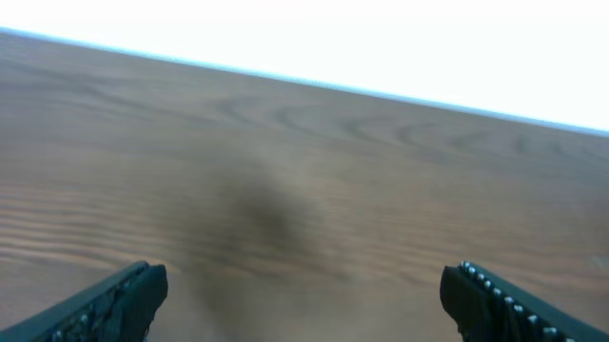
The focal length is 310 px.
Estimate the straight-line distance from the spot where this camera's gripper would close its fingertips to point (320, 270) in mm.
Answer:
260

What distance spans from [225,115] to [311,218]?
0.650 ft

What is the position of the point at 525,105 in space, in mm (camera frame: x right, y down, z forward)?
(435, -130, 609)

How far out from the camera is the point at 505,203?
1.541ft

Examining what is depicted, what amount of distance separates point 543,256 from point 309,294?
0.342 m

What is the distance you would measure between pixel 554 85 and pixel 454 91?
0.187m

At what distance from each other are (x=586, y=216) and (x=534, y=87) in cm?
24.5

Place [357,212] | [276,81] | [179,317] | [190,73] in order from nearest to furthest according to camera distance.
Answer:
[179,317] < [357,212] < [190,73] < [276,81]

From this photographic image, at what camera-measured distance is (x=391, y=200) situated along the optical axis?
424 mm

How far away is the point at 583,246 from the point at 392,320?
34.6 cm

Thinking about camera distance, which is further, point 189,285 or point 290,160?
point 290,160

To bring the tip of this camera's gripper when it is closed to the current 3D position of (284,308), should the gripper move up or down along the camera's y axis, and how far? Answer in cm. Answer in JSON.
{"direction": "down", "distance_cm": 10.5}

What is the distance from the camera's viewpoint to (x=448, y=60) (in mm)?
522

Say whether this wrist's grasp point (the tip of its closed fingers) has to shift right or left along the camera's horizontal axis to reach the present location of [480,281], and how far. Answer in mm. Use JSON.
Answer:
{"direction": "right", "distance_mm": 48}

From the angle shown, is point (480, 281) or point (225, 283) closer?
point (480, 281)

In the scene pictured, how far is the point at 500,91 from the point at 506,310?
0.628 metres

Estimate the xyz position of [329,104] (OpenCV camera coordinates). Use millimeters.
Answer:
(38, -111, 516)

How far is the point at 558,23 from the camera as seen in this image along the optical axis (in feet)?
1.566

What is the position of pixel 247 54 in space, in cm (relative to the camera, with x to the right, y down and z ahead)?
(-9.6, -19.1, 50.4)

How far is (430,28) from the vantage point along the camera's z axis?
0.477m

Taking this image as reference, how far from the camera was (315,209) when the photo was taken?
388 mm

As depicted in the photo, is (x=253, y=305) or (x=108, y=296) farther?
(x=253, y=305)

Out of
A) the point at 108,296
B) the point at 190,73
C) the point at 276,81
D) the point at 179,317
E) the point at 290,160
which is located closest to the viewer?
the point at 108,296

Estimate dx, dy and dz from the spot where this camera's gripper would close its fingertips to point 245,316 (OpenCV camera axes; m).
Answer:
(-0.058, 0.108, 0.203)

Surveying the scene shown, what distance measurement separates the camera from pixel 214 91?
47.4cm

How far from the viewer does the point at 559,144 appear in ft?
1.970

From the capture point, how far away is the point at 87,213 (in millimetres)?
323
